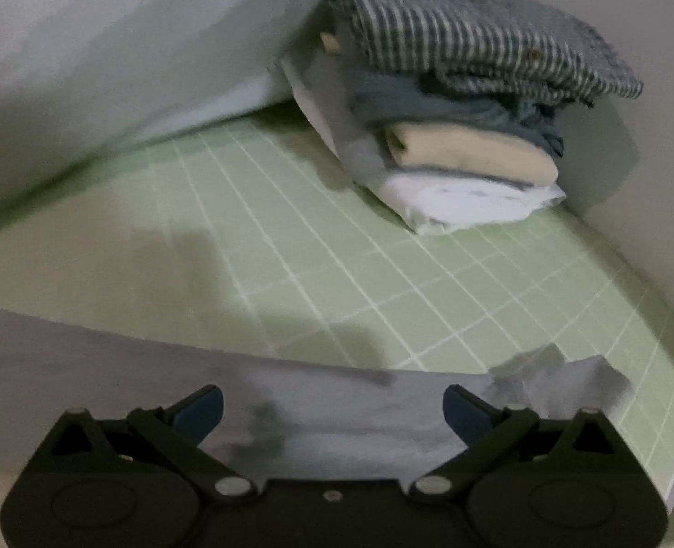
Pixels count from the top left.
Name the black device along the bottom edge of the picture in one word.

Gripper

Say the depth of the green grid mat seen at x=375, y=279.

246 millimetres.

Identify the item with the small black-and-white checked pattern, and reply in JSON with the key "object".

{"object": "folded cloth"}

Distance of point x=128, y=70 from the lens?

263 millimetres.

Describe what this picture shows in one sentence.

A black two-fingered gripper is held over a grey cloth lying on a pale green surface with a white grid pattern, with a stack of folded fabric items near the back wall.

